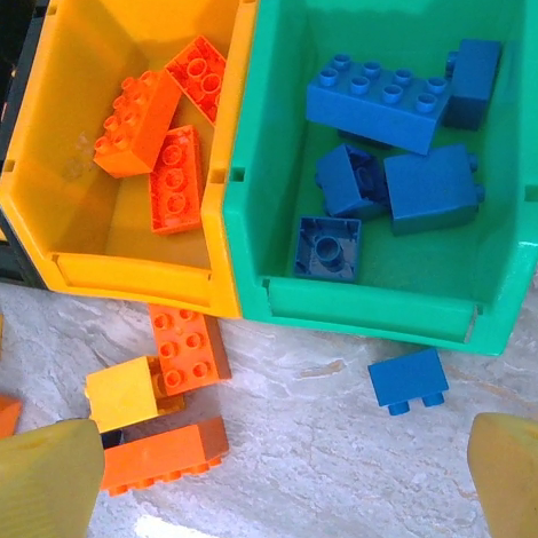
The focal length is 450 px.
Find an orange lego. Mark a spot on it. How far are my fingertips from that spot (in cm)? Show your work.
Where the fingertips would meet: at (285, 438), depth ≈ 9.3 cm
Orange lego: at (127, 149), depth ≈ 25.0 cm
Forward = object depth - fingertip depth = 25.0 - 9.3 = 15.7 cm
Right of the fingertips ≈ -8.7 cm
Down from the fingertips ≈ -10.3 cm
Distance = √(forward² + right² + down²) = √(15.7² + (-8.7)² + (-10.3)²) = 20.7 cm
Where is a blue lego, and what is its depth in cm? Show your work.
Location: (402, 378)
Opposite edges: (376, 392), (443, 373)
Apparent size = √((443 - 376)² + (392 - 373)²) = 70 px
Real size ≈ 3.1 cm
Distance from the camera = focal length · real size / apparent size = 450 · 3.1 / 70 = 19.9 cm
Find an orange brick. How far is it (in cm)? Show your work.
Location: (191, 351)
Opposite edges: (158, 350), (221, 338)
Apparent size = √((221 - 158)² + (350 - 338)²) = 64 px
Real size ≈ 3.5 cm
Distance from the camera = focal length · real size / apparent size = 450 · 3.5 / 64 = 24.6 cm
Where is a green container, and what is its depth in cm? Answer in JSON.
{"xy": [487, 260], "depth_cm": 19.6}
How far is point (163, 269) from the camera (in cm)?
22.6
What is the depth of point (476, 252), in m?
0.224
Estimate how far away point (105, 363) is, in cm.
27.5
